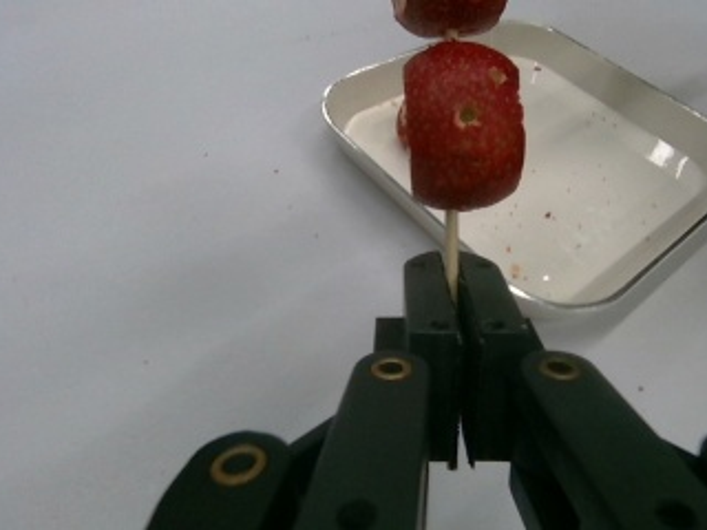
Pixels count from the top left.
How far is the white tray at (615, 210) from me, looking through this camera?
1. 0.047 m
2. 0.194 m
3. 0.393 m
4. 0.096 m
2.
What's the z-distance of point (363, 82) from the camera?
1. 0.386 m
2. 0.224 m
2.
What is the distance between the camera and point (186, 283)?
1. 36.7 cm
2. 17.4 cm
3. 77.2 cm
2.
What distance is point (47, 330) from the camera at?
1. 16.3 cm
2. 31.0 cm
1.
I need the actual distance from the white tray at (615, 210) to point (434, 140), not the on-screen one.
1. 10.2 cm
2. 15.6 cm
2.
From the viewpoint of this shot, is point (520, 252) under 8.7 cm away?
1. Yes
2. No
2.
